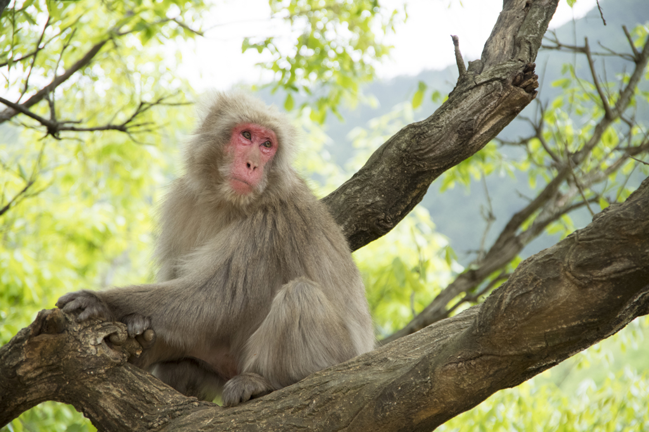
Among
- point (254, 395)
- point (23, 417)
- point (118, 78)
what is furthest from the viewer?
point (118, 78)

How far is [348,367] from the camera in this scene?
2.68m

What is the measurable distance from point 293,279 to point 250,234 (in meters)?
0.40

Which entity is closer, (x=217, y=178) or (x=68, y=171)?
(x=217, y=178)

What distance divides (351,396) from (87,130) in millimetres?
2639

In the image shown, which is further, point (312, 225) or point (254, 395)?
point (312, 225)

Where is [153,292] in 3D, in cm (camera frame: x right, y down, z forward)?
(-101, 45, 308)

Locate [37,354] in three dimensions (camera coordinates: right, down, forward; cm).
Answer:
(-140, 67, 253)

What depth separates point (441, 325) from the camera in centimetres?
291

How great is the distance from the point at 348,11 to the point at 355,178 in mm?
3271

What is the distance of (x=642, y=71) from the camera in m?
5.70

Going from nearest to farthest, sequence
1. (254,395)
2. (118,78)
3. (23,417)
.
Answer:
(254,395), (23,417), (118,78)

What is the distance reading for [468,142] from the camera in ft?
11.9

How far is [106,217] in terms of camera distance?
8836 mm

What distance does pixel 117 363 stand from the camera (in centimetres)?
271

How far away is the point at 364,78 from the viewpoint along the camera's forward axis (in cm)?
782

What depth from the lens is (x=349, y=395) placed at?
248 centimetres

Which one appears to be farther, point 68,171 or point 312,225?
point 68,171

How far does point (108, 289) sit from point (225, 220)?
90cm

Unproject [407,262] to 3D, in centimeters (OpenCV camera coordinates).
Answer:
(143, 80, 894)

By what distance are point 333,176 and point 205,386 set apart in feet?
27.3

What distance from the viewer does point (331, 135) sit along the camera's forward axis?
23.4m

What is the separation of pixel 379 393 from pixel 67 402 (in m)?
1.65
